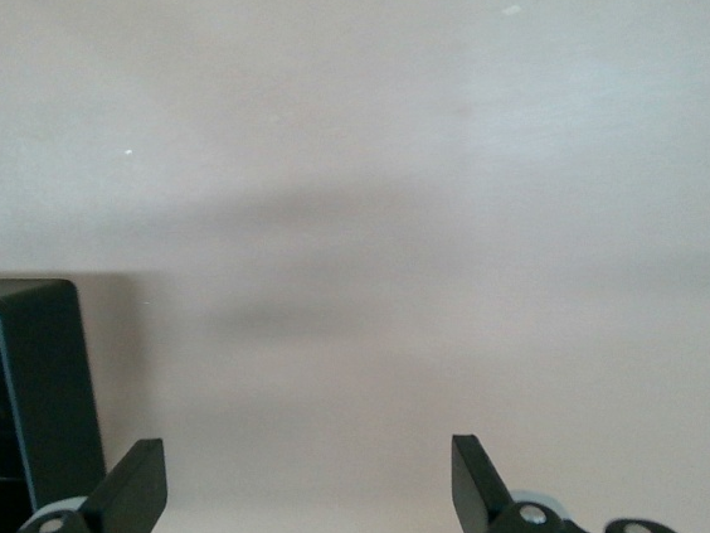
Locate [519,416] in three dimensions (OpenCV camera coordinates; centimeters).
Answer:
(14.4, 13.2, 43.0)

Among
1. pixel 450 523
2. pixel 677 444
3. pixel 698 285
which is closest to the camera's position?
pixel 698 285

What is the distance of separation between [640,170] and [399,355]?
0.241m

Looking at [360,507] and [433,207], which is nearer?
[433,207]

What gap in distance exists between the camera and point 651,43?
0.356 m

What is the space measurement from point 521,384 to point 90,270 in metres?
0.407

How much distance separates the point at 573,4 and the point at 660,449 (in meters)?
0.368

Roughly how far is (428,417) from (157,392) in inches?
10.27

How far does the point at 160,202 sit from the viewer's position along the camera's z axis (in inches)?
16.82

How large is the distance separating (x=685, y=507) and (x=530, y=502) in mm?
434

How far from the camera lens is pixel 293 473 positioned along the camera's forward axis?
0.470 m

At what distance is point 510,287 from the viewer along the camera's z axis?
406mm

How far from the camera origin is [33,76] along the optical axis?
418 mm

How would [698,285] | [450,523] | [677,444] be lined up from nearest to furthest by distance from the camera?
1. [698,285]
2. [677,444]
3. [450,523]

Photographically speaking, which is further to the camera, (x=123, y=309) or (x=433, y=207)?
(x=123, y=309)

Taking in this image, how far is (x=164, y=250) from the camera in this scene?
17.18 inches

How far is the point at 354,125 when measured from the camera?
1.289 ft

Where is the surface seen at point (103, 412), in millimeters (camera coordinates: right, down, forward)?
(-253, 147, 480)

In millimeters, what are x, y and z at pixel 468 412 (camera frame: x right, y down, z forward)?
(101, 130, 435)

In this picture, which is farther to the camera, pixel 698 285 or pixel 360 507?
pixel 360 507

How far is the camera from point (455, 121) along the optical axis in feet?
1.257

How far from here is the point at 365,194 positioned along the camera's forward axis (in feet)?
1.325

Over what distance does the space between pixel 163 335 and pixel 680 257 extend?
448 mm
